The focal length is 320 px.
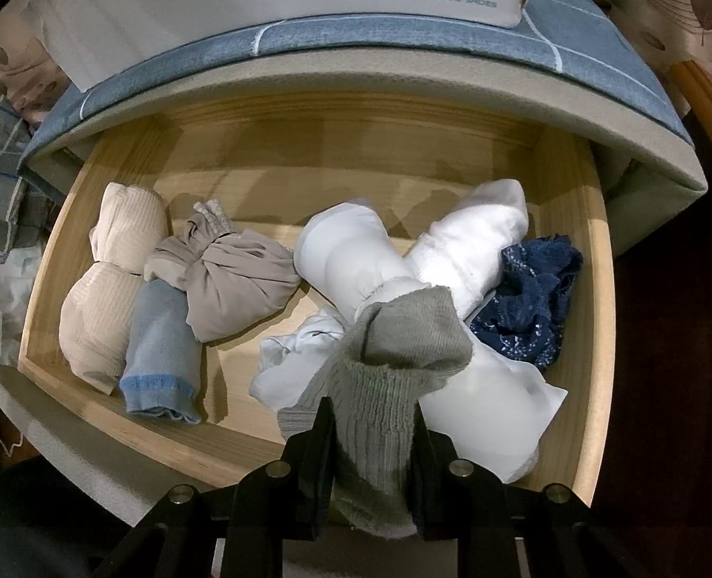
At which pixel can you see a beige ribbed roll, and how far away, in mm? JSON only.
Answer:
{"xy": [108, 279], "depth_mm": 182}

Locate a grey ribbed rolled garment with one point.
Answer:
(397, 368)

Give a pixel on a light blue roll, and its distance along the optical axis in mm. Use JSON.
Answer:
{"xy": [161, 357], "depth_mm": 161}

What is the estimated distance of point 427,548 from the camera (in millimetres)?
95

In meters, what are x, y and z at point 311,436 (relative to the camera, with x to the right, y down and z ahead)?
(-0.013, 0.042, 0.086)

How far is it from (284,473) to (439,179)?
23.1cm

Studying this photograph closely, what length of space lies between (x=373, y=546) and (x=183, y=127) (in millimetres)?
400

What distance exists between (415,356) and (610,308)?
0.386 feet

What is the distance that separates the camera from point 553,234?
0.636 feet

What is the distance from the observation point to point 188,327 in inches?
7.46

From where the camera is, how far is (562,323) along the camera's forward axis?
0.509ft

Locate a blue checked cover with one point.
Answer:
(423,32)

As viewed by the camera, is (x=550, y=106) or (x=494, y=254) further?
(x=494, y=254)

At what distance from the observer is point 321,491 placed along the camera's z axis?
0.232ft

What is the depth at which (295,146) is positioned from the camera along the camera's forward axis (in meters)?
0.266

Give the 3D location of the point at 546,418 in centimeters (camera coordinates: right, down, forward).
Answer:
(8.9, 5.8, 12.3)

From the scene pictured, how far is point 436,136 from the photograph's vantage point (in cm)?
25.4

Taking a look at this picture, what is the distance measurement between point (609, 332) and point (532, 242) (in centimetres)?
6.5

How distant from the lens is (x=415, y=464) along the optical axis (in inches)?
3.12

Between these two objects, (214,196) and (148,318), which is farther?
(214,196)

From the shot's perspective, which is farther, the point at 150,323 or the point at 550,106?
the point at 150,323

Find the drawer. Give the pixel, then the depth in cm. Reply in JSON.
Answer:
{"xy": [594, 284], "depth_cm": 13.5}
